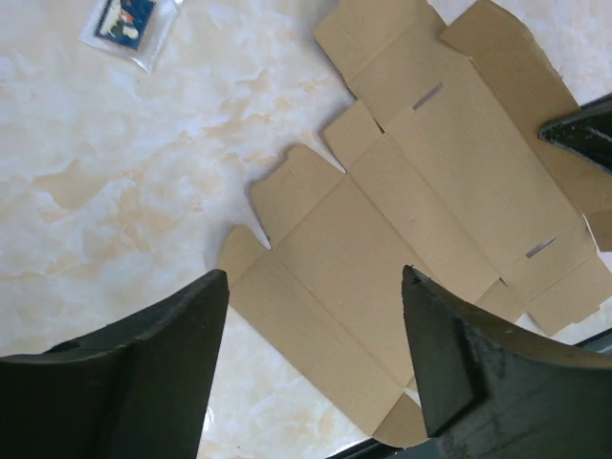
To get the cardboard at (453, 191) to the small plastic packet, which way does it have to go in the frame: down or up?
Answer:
up
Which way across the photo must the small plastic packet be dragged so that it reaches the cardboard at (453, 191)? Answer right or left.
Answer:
right
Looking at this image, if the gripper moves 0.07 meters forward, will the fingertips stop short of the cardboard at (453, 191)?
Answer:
yes
